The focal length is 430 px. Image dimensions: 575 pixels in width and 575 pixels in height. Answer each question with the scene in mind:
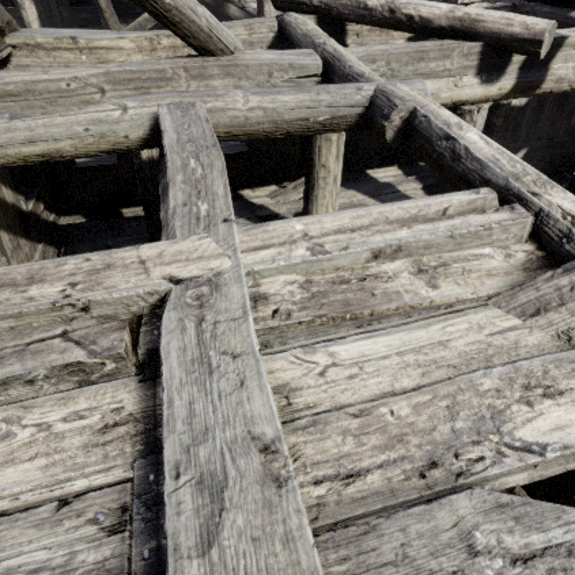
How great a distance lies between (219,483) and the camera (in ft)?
4.51

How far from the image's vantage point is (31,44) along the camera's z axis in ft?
22.1

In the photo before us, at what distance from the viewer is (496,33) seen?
5402mm

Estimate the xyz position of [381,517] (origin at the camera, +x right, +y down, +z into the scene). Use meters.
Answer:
(0.30, 0.71, 1.35)

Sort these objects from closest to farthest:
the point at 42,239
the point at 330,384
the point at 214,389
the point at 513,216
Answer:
the point at 214,389 < the point at 330,384 < the point at 513,216 < the point at 42,239

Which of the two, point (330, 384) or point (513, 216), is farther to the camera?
point (513, 216)

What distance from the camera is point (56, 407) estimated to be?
6.04 feet

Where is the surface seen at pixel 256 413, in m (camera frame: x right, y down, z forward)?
(-0.10, 0.44, 1.56)

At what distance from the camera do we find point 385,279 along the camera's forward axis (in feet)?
7.20

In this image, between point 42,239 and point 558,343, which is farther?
point 42,239

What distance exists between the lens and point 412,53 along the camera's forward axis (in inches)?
216

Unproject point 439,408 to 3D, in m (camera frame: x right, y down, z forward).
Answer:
(0.59, 0.47, 1.65)

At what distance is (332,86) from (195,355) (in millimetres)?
3275

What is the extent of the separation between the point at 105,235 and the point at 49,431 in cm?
706

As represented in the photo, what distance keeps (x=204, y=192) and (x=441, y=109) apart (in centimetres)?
212

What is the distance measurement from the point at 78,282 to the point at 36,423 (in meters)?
0.68

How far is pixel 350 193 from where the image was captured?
8.60 m

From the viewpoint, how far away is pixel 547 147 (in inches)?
395

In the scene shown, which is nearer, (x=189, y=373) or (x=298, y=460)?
(x=298, y=460)

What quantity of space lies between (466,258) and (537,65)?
552cm

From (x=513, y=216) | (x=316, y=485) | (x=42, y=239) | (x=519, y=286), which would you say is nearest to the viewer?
(x=316, y=485)

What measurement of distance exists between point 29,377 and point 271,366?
961 millimetres

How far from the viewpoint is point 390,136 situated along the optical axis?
3779mm
